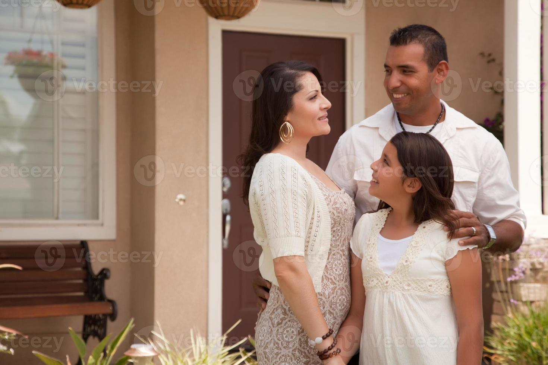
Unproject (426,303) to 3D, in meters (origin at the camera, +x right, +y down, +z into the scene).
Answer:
(0.51, 0.40, 2.11)

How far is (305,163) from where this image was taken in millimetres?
2316

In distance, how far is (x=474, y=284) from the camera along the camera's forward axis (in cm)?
206

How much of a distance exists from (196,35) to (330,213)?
341 centimetres

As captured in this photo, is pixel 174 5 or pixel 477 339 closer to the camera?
pixel 477 339

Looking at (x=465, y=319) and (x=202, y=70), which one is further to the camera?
(x=202, y=70)

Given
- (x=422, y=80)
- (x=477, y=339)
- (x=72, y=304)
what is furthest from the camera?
(x=72, y=304)

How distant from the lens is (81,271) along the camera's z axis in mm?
5387

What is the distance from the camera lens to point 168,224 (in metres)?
5.12

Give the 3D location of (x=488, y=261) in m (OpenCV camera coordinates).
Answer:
(1.83, 0.67, 5.41)

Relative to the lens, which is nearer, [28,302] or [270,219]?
[270,219]

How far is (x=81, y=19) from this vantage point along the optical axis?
561cm

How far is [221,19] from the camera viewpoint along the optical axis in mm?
4305

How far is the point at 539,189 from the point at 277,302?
354cm

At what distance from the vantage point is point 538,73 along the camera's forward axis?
502 cm

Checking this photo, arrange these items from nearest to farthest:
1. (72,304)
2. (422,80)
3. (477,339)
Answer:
(477,339), (422,80), (72,304)

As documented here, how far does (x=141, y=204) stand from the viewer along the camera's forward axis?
17.7 ft

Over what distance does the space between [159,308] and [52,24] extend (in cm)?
264

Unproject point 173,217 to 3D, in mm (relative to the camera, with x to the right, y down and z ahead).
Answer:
(-812, 285, 5137)

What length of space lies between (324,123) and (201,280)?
318 cm

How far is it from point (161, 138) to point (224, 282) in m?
1.33

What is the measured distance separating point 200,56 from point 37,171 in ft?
5.70

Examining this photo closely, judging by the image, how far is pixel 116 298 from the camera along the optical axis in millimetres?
5668
